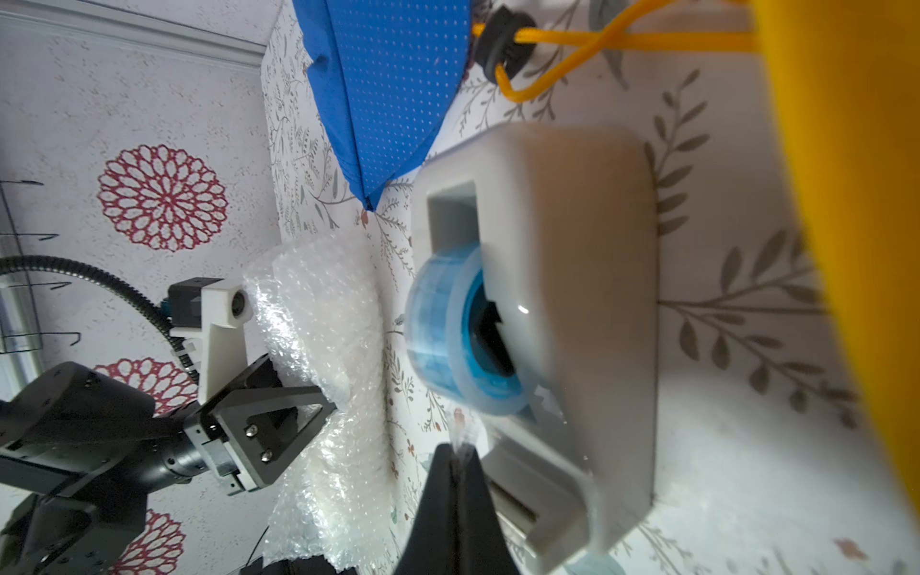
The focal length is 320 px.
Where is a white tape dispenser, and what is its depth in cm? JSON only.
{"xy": [532, 310], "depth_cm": 7.1}
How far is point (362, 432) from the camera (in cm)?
25.5
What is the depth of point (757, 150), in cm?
7.2
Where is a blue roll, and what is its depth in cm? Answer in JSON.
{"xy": [455, 370], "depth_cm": 7.8}
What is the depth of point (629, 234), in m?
0.084
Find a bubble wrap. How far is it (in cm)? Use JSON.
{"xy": [311, 290], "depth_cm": 19.7}
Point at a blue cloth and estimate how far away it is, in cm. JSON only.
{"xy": [385, 49], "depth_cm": 14.9}
